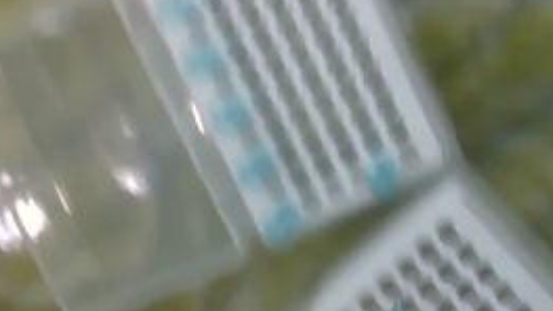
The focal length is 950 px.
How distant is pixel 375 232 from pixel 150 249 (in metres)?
0.10

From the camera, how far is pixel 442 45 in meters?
0.38

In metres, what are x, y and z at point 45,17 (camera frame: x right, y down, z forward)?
(-0.093, -0.056, 0.401)

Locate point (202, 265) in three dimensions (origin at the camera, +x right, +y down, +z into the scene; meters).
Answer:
(-0.030, 0.046, 0.413)

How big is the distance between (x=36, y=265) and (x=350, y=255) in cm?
13.2

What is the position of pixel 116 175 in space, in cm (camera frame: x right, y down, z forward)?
(-6.5, 0.8, 41.0)

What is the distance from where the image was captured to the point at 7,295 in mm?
429

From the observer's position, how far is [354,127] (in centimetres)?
34.4

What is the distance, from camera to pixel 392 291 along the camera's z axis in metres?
0.34

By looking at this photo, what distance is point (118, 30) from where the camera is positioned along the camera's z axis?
0.40m

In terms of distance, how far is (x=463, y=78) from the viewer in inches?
14.93

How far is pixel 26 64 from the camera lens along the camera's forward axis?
406 millimetres

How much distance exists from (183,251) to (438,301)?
123 millimetres

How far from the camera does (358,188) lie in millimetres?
350

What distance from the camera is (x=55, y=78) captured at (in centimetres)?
40.6

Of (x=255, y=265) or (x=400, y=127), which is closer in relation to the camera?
(x=400, y=127)

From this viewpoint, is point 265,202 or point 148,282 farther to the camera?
point 148,282

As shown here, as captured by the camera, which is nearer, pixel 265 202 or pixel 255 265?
pixel 265 202

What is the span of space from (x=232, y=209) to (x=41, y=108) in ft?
0.29

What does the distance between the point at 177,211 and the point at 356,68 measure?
10.8cm

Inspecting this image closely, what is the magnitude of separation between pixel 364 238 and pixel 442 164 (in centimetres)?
4.8
